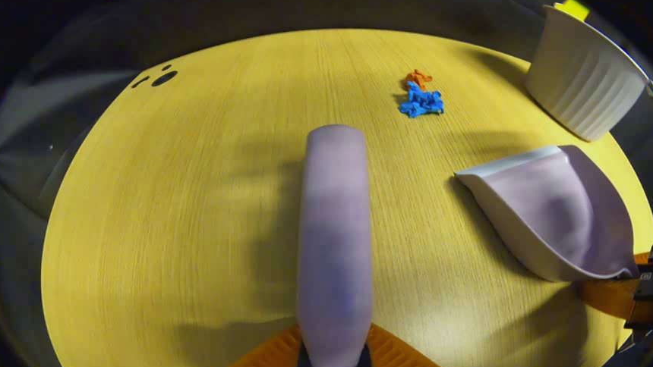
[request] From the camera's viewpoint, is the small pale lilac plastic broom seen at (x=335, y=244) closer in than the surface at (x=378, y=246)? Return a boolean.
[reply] true
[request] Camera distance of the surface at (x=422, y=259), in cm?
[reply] 15.6 centimeters
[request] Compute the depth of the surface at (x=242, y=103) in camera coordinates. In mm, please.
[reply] 260 millimeters
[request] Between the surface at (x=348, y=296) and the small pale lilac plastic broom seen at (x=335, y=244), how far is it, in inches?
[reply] 1.1 inches
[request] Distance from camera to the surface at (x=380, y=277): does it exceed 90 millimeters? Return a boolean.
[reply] true
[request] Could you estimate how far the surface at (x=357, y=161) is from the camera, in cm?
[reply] 13.6 centimeters
